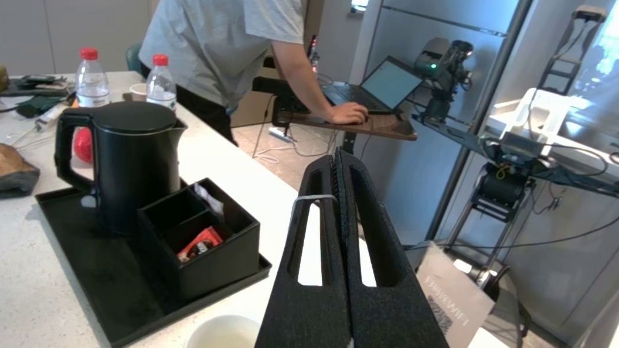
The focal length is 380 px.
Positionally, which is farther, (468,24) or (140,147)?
(468,24)

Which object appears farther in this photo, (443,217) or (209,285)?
(443,217)

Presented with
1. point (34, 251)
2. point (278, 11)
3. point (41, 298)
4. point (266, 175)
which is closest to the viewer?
point (41, 298)

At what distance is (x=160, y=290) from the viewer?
52.4cm

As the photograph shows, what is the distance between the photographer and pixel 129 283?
0.53m

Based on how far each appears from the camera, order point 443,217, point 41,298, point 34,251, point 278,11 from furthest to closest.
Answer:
point 443,217, point 278,11, point 34,251, point 41,298

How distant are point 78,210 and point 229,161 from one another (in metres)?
0.33

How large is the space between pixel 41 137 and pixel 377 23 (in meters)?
1.54

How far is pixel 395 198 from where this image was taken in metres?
1.91

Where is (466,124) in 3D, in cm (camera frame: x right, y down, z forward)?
(65.7, -20.8, 159.1)

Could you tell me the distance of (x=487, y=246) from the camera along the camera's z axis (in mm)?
1240

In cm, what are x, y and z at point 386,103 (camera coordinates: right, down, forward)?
(31.3, -28.6, 154.8)

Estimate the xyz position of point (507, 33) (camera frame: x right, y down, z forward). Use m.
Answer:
(0.750, -0.534, 1.434)

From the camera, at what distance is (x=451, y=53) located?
1.20 metres

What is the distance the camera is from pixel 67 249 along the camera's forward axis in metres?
0.56

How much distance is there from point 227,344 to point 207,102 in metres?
1.07

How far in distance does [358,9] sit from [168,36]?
2484mm

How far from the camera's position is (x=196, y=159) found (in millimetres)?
877

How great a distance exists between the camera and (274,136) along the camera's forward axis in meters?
3.00

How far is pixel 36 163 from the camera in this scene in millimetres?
753

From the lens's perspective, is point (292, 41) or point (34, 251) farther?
point (292, 41)

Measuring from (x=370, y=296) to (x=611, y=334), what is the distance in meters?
0.74
